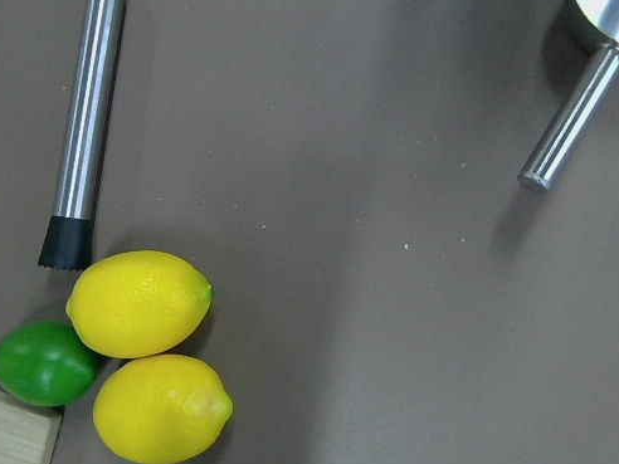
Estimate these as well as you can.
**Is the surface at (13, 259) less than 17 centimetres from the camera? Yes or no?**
no

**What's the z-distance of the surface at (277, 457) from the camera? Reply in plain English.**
The surface at (277, 457) lies at roughly 38.9 centimetres from the camera.

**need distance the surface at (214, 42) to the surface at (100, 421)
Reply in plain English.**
The 3D distance between the surface at (214, 42) and the surface at (100, 421) comes to 26.3 centimetres.

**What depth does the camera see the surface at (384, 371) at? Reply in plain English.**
The camera sees the surface at (384, 371) at a depth of 38.4 centimetres.

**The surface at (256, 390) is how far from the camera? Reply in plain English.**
The distance from the camera to the surface at (256, 390) is 39.2 centimetres.

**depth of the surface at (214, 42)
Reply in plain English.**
The scene depth at the surface at (214, 42) is 41.0 centimetres.

